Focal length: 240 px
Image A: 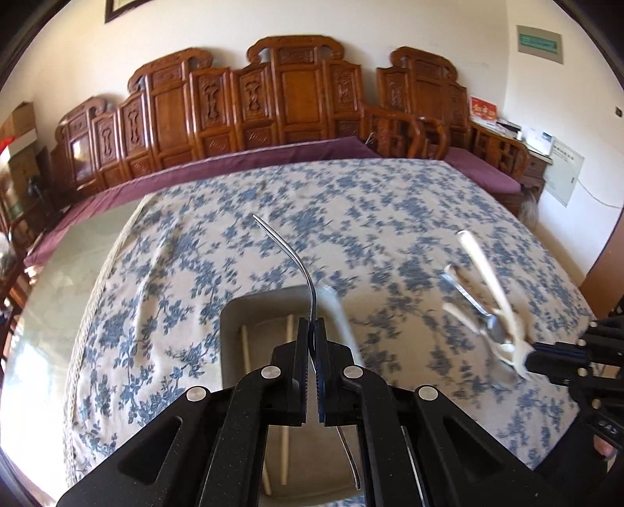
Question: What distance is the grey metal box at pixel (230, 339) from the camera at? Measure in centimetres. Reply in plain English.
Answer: 23.6 cm from the camera.

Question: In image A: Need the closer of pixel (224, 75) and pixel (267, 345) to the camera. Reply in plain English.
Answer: Looks like pixel (267, 345).

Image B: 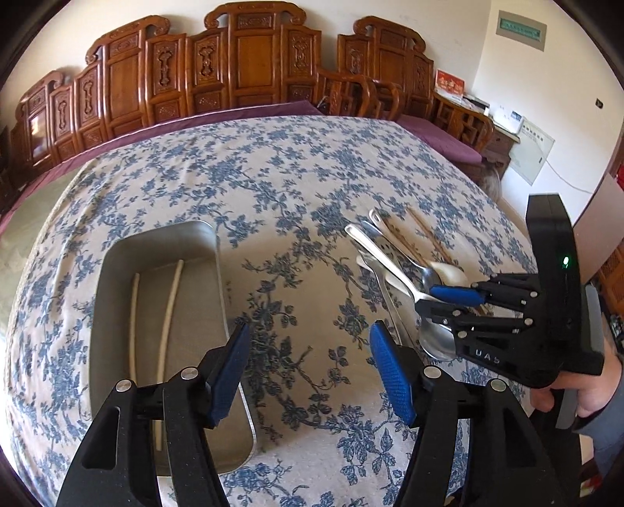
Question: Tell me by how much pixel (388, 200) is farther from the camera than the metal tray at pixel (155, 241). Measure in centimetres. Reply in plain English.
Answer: About 14.8 cm.

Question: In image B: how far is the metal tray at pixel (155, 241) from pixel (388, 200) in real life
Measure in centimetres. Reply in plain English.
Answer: About 32.3 cm apart.

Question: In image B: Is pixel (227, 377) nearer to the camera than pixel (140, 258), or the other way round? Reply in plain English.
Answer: Closer: pixel (227, 377)

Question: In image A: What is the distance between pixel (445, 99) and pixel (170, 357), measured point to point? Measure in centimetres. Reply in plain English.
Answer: About 179.6 cm.

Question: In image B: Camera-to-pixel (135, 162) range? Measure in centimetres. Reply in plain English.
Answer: That's 38.9 cm.

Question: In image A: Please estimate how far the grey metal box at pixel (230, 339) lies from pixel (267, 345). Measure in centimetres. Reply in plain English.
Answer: The distance is about 4.4 cm.

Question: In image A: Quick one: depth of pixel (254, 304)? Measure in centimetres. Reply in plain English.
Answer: Looks like 25.6 cm.

